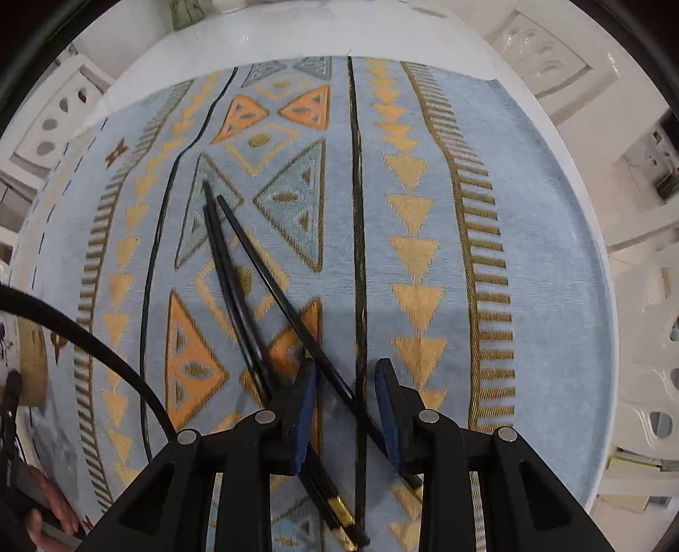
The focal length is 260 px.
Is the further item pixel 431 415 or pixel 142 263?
pixel 142 263

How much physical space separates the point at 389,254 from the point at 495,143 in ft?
0.489

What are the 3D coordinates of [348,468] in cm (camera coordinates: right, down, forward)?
(0.4, 8.2, 11.0)

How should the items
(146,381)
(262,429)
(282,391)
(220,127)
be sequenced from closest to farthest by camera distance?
(262,429)
(282,391)
(146,381)
(220,127)

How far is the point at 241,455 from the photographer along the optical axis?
0.060 meters

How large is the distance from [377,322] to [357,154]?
10.0 centimetres

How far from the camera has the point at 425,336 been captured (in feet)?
0.404

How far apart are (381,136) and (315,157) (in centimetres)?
5.0

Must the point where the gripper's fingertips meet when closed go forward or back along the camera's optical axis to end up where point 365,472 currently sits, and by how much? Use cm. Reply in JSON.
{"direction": "back", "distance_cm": 2.0}

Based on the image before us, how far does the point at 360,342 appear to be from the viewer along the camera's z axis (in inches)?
4.85

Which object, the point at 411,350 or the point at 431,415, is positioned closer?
the point at 431,415

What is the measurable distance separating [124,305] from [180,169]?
0.101m

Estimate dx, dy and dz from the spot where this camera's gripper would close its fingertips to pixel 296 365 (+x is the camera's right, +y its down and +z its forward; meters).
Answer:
(-0.022, -0.006, -0.008)

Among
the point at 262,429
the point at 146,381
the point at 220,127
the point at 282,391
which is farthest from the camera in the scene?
the point at 220,127

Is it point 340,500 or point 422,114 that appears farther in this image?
point 422,114

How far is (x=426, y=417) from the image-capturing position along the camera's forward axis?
0.247 feet

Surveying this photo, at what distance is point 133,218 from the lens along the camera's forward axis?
13.7 centimetres

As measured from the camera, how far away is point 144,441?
0.360 feet

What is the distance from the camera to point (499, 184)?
0.460ft

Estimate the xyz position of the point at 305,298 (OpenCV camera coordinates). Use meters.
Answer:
(-0.017, -0.002, 0.128)

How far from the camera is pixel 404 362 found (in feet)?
0.397

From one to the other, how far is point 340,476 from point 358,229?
0.417 feet

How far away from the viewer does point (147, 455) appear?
108 millimetres

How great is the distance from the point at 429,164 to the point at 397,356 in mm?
115

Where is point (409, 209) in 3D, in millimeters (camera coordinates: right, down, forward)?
(38, -51, 135)

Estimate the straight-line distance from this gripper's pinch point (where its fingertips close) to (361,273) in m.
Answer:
0.051

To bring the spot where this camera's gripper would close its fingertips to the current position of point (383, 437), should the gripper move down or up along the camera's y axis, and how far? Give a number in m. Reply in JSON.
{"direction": "down", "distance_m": 0.029}
